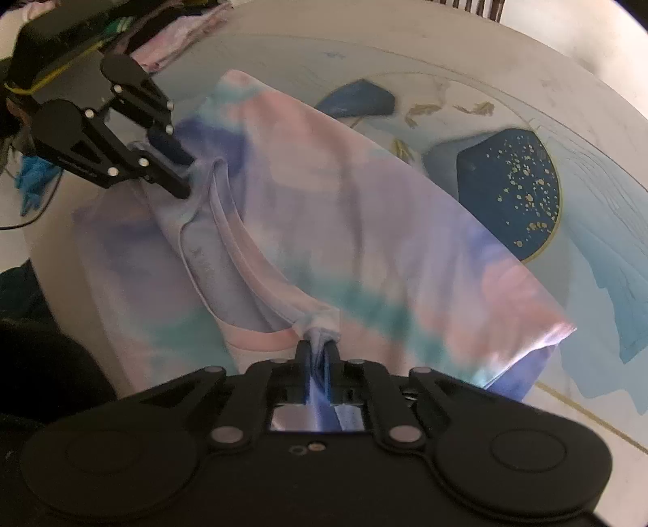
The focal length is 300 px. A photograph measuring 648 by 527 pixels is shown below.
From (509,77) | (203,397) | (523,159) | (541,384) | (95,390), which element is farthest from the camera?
(509,77)

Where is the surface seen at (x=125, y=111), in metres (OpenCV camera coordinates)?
(-0.164, -0.144, 0.190)

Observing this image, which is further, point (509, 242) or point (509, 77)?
point (509, 77)

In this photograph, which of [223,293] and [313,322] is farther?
[223,293]

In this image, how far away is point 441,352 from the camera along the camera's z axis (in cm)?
16.1

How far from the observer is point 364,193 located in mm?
207

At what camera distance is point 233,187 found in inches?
8.96

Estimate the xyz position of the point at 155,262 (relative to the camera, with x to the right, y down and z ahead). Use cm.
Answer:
(-13.0, -1.4, 21.9)

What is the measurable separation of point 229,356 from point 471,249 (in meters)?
0.17

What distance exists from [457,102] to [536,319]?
0.729 feet

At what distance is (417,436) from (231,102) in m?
0.32

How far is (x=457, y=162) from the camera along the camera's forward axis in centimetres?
21.6

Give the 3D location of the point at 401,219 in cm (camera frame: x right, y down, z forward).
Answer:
(5.7, -4.0, 19.5)

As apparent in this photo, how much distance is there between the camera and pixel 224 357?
0.581ft

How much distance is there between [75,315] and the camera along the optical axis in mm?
217

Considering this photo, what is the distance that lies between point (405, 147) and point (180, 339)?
0.751 feet

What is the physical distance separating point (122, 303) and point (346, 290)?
0.590ft

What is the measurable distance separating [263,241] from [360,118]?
0.15 metres

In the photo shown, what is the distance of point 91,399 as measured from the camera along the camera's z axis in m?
0.18

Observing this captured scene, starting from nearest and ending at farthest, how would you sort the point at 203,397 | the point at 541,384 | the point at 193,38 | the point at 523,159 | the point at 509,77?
the point at 203,397, the point at 541,384, the point at 523,159, the point at 509,77, the point at 193,38

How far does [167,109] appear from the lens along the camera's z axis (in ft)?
0.69

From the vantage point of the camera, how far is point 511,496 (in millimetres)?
33

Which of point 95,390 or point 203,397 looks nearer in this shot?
point 203,397
